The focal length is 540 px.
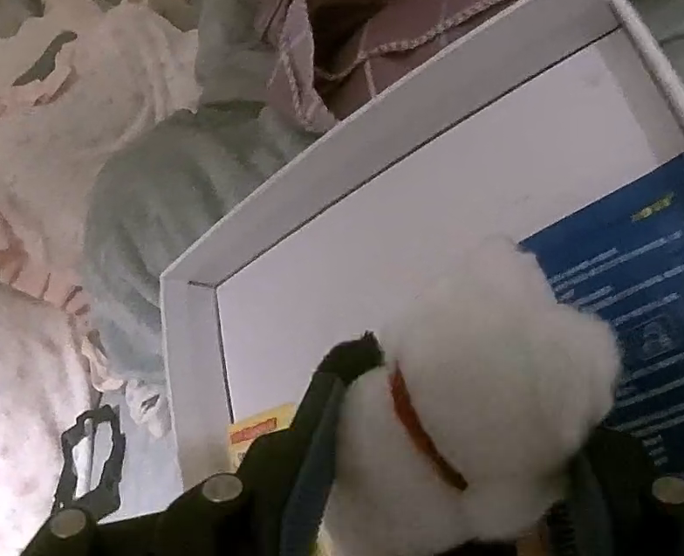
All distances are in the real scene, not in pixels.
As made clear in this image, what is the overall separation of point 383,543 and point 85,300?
0.709m

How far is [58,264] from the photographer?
683 millimetres

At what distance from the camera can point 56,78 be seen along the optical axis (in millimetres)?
788

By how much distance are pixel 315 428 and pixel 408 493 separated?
0.080 feet

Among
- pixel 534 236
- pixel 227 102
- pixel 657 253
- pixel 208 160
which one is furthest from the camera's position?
pixel 227 102

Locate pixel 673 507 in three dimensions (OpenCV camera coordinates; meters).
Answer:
(0.049, 0.036, 0.065)

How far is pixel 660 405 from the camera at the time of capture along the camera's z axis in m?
0.135

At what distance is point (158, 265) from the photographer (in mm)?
347

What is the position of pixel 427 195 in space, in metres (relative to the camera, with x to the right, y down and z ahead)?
(0.035, -0.034, 0.217)

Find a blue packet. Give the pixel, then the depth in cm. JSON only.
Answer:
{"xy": [675, 341], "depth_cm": 13.4}

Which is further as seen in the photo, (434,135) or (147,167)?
(147,167)

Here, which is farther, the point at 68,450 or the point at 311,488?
the point at 68,450

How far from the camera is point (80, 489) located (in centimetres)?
55.3

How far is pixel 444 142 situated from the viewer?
21.5 centimetres

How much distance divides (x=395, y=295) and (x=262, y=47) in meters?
0.447

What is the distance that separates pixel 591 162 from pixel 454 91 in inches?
2.39

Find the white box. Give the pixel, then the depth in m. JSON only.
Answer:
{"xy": [379, 175], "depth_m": 0.238}

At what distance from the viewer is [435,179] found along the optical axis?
0.216 meters

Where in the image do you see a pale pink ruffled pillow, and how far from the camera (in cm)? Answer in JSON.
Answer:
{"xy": [38, 167], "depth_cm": 69.5}

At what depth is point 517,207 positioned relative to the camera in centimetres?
18.7
